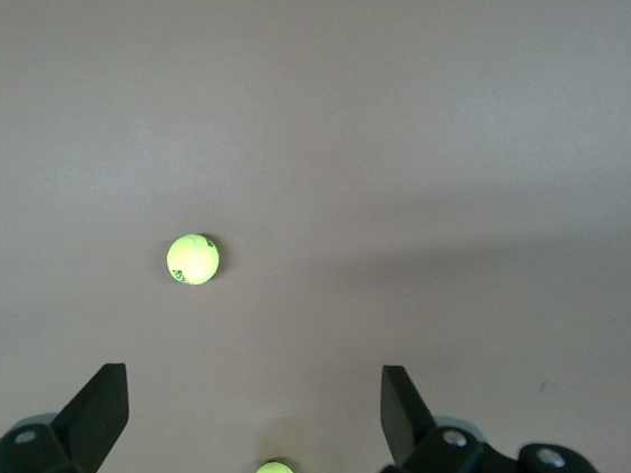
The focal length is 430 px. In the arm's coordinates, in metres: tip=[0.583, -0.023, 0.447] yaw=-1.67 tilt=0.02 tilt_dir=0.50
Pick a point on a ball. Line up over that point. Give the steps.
Ball: at (192, 260)
Going straight down, the gripper lands at: (278, 248)
Offset right in the image ≈ -0.114 m
Offset up in the image ≈ -0.008 m
Image right, in the arm's axes = (cos(yaw), sin(yaw)) = (cos(-1.67), sin(-1.67)) = (-0.099, -0.995)
Image up, in the arm's axes = (-sin(yaw), cos(yaw)) = (0.995, -0.099)
Move = offset right * image right + offset up * image up = -0.114 * (-0.099, -0.995) + (-0.008) * (0.995, -0.099) = (0.003, 0.114) m
New position = tip + move = (0.583, -0.023) + (0.003, 0.114) = (0.586, 0.091) m
Distance to move = sqrt(0.003^2 + 0.114^2) = 0.114 m
Already lined up (within 0.02 m)? 0.114 >= 0.02, so no
